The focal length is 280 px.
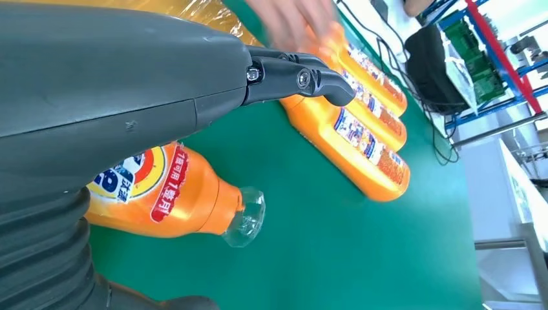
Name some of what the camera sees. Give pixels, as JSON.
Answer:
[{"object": "orange bottle", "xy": [174, 193]}]

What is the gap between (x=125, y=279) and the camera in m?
0.23
